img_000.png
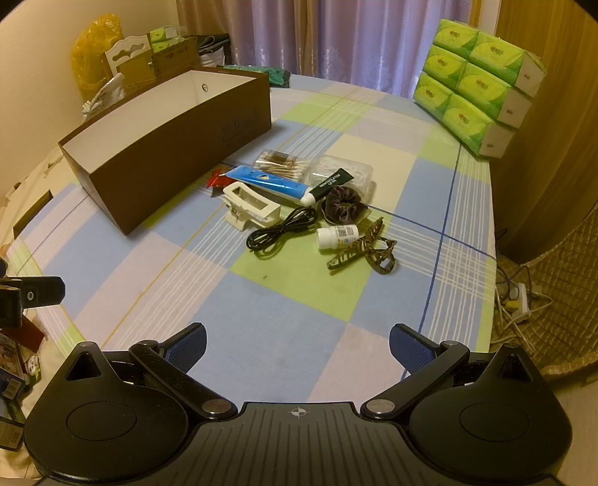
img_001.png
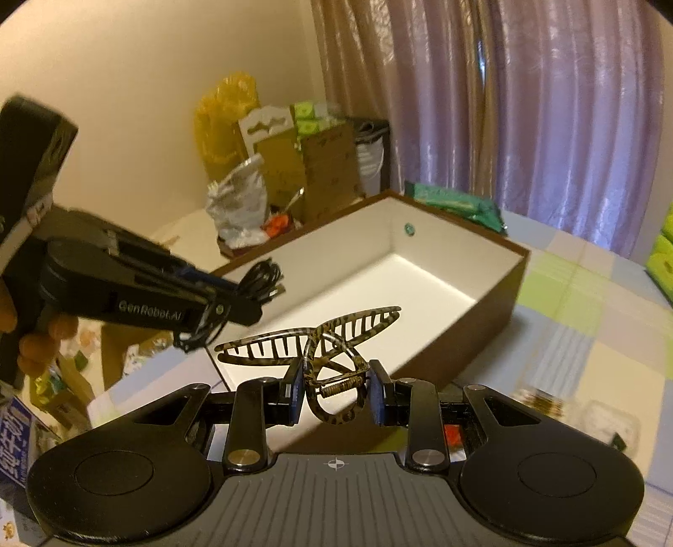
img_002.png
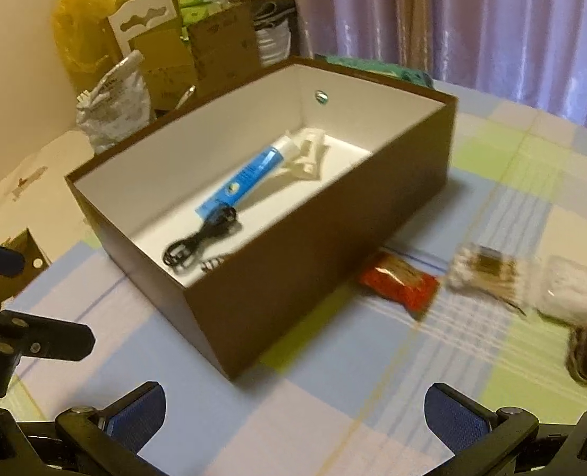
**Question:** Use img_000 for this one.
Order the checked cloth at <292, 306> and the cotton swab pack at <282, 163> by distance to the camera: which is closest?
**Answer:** The closer one is the checked cloth.

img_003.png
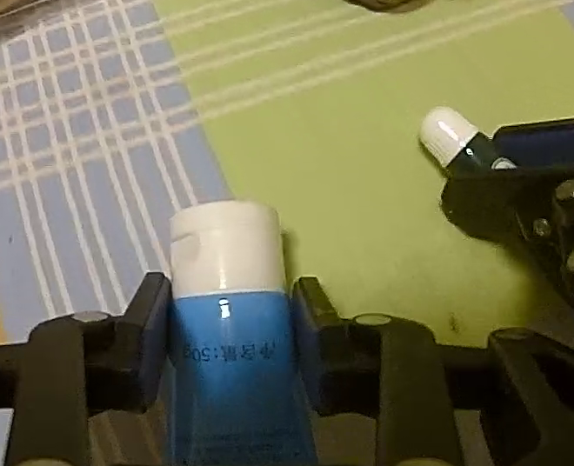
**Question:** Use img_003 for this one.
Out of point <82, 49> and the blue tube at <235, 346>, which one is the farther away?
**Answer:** Point <82, 49> is further.

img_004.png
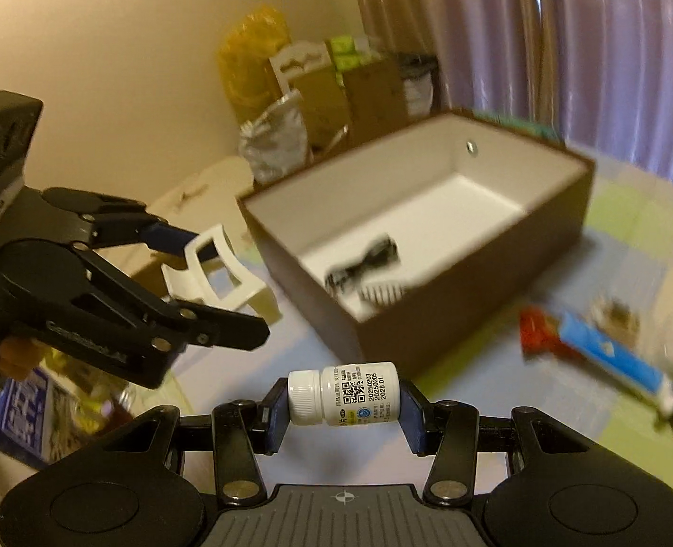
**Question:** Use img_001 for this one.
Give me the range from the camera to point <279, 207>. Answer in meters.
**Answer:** Looks like 1.268 m.

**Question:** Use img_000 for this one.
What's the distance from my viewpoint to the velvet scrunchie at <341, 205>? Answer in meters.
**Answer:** Its depth is about 0.344 m.

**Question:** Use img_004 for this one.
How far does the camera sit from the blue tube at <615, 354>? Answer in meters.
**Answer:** The blue tube at <615, 354> sits about 0.232 m away.

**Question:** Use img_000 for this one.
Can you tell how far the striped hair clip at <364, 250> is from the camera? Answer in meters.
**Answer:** 0.325 m from the camera.

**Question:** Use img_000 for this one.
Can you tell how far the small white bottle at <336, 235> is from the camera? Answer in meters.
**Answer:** Depth: 0.315 m.

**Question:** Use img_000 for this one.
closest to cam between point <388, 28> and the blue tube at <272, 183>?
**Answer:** The blue tube at <272, 183> is closest.

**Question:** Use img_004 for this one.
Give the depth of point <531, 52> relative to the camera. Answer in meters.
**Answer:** It's 1.034 m away.

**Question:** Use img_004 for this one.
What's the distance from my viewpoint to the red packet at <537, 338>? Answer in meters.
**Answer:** Its depth is about 0.274 m.

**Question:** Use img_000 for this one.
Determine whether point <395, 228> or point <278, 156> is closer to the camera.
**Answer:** Closer: point <395, 228>

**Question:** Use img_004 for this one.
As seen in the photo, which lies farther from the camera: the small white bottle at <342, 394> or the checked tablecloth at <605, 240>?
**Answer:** the checked tablecloth

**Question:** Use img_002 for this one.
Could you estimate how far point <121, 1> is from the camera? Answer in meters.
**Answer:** Roughly 1.227 m.

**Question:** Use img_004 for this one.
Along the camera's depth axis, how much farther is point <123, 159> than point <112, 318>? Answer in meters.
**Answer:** Estimated 1.227 m.

